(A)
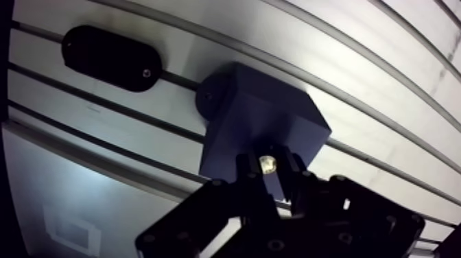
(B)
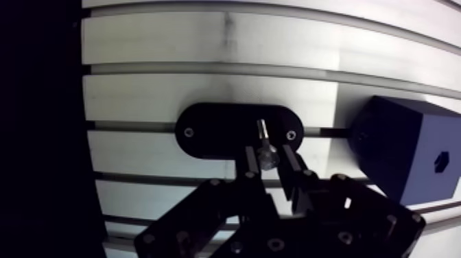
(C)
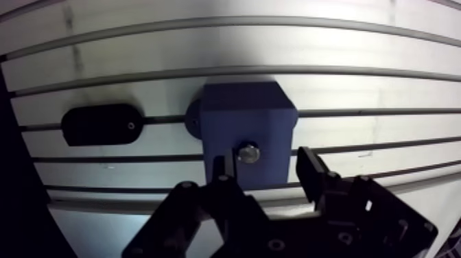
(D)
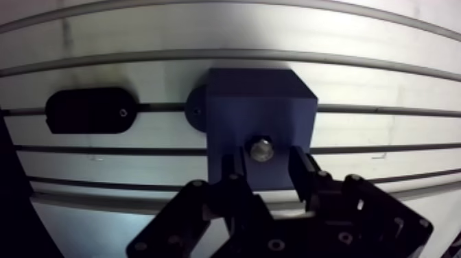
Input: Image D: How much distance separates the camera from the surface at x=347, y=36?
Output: 21.0 centimetres.
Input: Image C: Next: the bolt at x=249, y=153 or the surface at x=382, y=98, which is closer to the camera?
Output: The bolt at x=249, y=153.
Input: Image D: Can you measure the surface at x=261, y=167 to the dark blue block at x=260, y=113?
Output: 4.1 centimetres.
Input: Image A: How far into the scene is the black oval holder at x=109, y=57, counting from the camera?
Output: 21.2 centimetres.
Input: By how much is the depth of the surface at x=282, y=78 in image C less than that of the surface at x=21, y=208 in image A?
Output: 6.3 centimetres.
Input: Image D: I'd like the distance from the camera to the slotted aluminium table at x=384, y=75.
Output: 22.6 centimetres.
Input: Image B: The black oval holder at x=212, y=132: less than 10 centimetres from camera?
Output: No.
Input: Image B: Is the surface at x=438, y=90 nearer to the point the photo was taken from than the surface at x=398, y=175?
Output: No.
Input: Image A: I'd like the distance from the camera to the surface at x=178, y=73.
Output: 23.4 centimetres.
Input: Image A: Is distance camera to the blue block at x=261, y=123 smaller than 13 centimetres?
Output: No.
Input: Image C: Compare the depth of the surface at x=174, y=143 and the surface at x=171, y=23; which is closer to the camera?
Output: The surface at x=171, y=23.
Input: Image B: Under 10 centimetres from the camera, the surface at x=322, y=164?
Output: No.
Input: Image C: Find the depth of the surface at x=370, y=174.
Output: 32.3 centimetres.
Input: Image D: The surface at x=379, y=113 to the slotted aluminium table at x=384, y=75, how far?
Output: 4.5 centimetres.
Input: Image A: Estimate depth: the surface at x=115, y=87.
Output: 24.0 centimetres.
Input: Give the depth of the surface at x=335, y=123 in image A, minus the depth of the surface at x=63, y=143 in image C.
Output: -4.2 centimetres.
